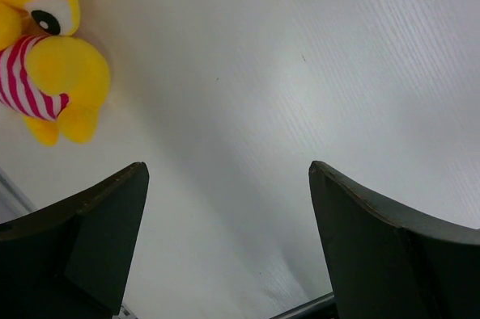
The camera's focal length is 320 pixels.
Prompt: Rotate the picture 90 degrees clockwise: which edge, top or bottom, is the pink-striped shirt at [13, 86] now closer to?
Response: top

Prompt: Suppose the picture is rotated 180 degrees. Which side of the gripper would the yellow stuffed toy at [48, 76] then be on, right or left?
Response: right

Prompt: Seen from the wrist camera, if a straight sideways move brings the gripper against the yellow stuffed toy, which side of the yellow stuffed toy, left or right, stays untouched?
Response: left

